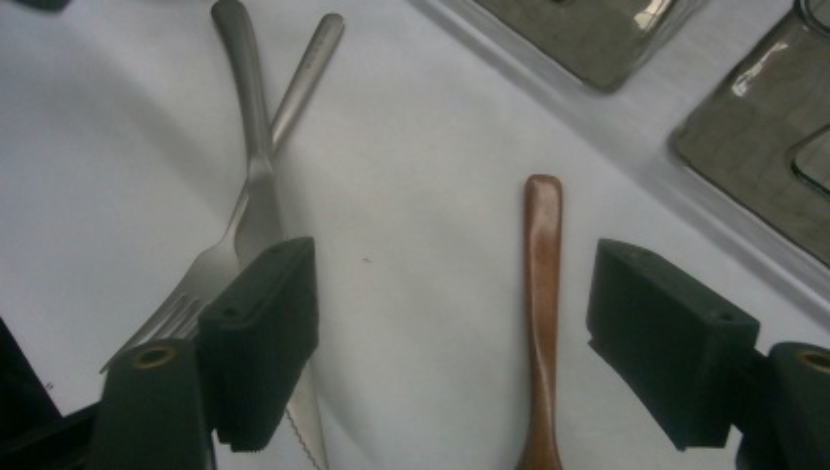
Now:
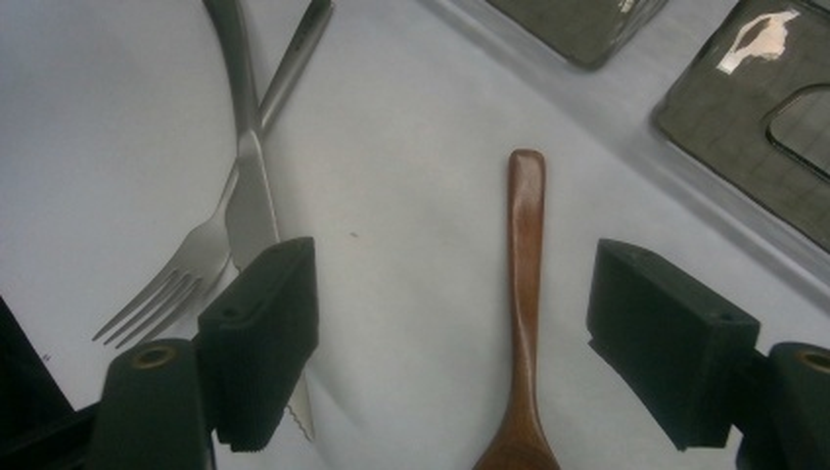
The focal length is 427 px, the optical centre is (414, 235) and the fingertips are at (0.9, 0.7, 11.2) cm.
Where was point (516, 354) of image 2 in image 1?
[534, 388]
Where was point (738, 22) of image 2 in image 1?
[764, 52]
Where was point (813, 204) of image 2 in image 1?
out of view
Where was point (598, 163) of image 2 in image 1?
[615, 189]
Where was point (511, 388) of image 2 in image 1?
[530, 422]
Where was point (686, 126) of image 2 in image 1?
[705, 152]
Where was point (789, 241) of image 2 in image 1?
[810, 271]
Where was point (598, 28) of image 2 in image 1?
[614, 50]
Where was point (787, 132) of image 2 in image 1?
[808, 159]
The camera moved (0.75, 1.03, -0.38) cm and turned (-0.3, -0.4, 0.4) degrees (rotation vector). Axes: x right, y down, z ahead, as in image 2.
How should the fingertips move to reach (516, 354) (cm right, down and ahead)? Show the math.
In image 1: (534, 388)
Lens distortion: small
With the camera's turn undone = (534, 388) rotated by (0.3, 0.4, -0.4) degrees = (538, 385)
Disparity in y = 385 - 354 = 31 px
Pixels from centre = 385 - 235 = 150 px
Depth = (focal length * move down - pixels from centre * move ahead) / disparity = (427 * 1.03 - 150 * (-0.38)) / 31 = (439.81 - (-57)) / 31 = 496.81 / 31 = 16.0 cm
Right of the camera = (x - centre x) * depth / focal length = (516 - 414) * 16.0 / 427 = 3.8 cm
Down from the camera = (y - centre y) * depth / focal length = (354 - 235) * 16.0 / 427 = 4.5 cm
Offset = (right, down, depth) - fingertips = (3.8, 4.5, 16.0) - (0.9, 0.7, 11.2) = (2.9, 3.8, 4.8) cm
Would the fingertips close on that exact spot? no
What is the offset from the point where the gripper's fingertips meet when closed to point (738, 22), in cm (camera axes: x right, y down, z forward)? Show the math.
In image 1: (764, 52)
Lens distortion: small
With the camera's turn undone = (764, 52) rotated by (0.3, 0.4, -0.4) degrees = (769, 46)
Disparity in x = 769 - 738 = 31 px
Pixels from centre = 769 - 414 = 355 px
Depth = (focal length * move right - pixels from centre * move ahead) / disparity = (427 * 0.75 - 355 * (-0.38)) / 31 = (320.25 - (-134.9)) / 31 = 455.15 / 31 = 14.7 cm
Right of the camera: about 11.3 cm
Down from the camera: about -7.4 cm
Offset = (right, down, depth) - fingertips = (11.3, -7.4, 14.7) - (0.9, 0.7, 11.2) = (10.4, -8.1, 3.5) cm
Would the fingertips close on that exact spot? no
